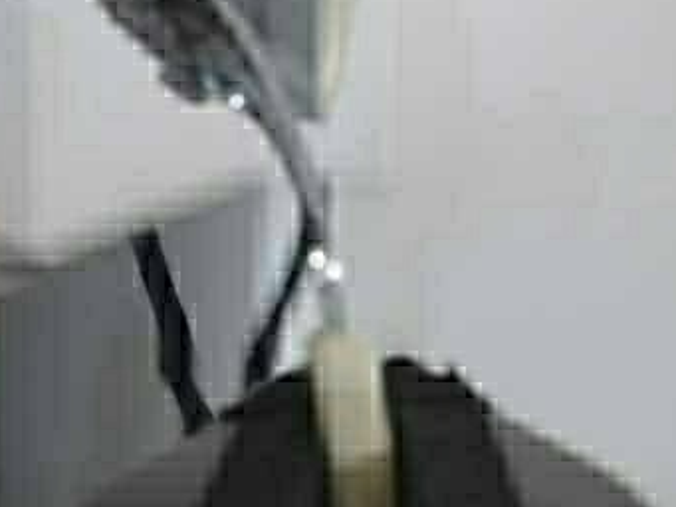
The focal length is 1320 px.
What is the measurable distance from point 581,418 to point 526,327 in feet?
0.306

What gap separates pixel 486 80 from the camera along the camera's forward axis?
3.552 ft

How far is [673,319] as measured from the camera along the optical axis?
1.093 metres

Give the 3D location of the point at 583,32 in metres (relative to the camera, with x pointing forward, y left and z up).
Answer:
(1.069, -0.197, 0.177)

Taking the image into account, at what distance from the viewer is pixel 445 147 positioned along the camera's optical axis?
43.12 inches

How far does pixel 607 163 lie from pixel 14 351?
702 mm

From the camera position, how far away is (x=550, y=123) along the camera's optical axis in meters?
1.083

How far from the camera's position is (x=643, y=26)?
3.487ft

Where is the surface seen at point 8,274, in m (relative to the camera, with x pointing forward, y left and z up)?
(0.477, 0.117, -0.008)

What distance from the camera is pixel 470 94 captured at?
1086mm

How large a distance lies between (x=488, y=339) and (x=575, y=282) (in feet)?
0.288

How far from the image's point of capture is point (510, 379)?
44.04 inches

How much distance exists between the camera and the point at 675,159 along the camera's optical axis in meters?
1.074

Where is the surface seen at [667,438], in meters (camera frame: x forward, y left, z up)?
(1.107, -0.281, -0.158)

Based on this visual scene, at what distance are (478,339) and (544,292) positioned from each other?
68 millimetres

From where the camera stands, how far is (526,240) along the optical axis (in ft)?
3.607

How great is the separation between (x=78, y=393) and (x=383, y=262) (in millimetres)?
599
